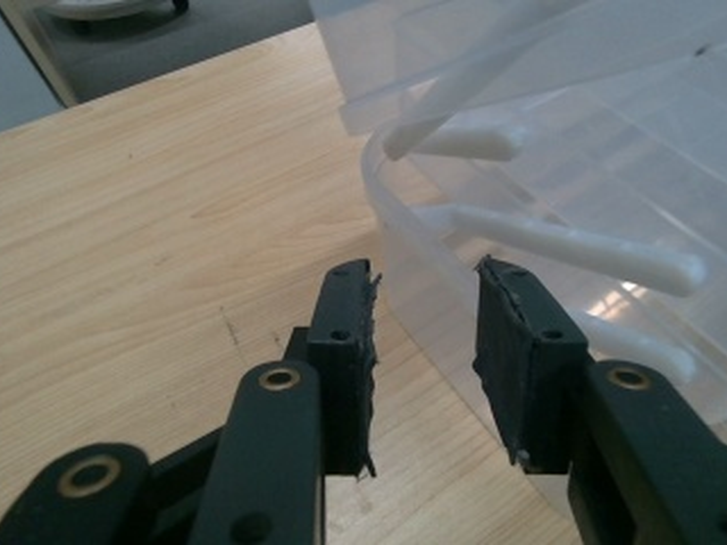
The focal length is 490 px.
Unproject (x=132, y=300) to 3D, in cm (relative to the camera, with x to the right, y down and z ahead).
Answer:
(-14.1, 1.7, 30.4)

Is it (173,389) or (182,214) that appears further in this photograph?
(182,214)

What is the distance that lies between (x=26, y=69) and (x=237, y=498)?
4.798ft

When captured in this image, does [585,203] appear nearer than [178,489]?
No

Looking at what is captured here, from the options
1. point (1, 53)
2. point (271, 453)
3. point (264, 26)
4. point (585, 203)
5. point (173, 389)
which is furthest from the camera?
point (264, 26)

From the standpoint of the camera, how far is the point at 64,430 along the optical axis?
0.847 ft

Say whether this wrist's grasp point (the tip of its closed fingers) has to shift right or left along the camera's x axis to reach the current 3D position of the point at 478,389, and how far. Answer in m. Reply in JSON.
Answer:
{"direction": "right", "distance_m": 0.044}

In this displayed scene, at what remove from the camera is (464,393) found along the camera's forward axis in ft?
0.82

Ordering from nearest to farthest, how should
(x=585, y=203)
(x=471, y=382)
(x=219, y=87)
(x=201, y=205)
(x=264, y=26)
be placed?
(x=471, y=382), (x=585, y=203), (x=201, y=205), (x=219, y=87), (x=264, y=26)

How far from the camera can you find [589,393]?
68mm

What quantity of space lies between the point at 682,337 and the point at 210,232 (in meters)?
0.29

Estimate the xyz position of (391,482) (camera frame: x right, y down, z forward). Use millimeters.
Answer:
(14, 100, 233)

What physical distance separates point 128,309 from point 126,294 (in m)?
0.01

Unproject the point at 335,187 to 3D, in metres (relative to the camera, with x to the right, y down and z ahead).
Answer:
(-0.020, -0.060, 0.349)

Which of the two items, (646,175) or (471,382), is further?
(646,175)

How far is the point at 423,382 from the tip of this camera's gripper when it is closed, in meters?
0.16

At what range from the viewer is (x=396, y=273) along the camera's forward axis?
0.25 m

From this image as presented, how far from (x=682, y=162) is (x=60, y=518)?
1.304 feet

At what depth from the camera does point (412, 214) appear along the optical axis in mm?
201

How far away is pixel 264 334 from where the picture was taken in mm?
284

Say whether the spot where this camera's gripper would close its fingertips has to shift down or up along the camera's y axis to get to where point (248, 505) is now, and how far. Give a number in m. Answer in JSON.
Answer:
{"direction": "down", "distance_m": 0.016}

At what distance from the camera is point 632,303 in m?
0.28

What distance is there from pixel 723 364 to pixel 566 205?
128 millimetres

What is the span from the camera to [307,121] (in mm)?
395

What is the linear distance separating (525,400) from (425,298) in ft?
0.54

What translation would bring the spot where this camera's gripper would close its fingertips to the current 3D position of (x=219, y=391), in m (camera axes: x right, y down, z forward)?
(-0.089, 0.056, 0.152)

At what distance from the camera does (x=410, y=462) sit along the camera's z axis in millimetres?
238
